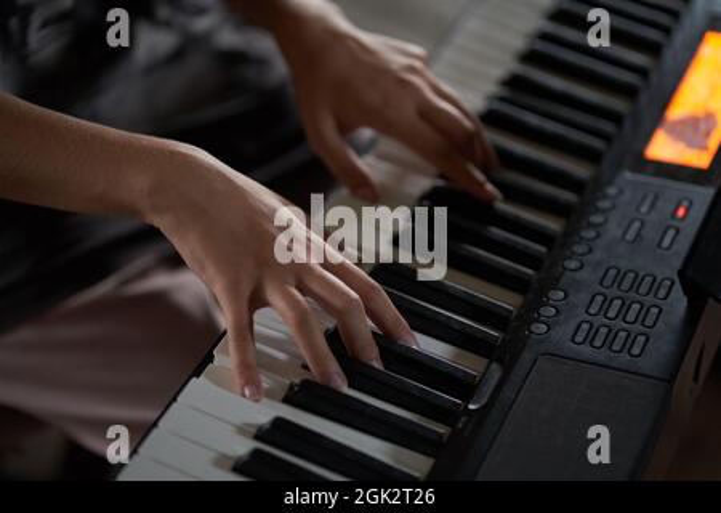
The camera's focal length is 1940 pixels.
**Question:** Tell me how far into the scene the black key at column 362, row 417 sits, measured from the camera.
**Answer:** 38.0 inches.

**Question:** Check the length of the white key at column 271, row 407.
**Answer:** 5.0 inches.

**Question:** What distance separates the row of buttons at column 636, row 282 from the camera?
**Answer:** 41.3 inches.

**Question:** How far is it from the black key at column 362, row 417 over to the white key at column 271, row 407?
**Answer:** 1.8 inches.

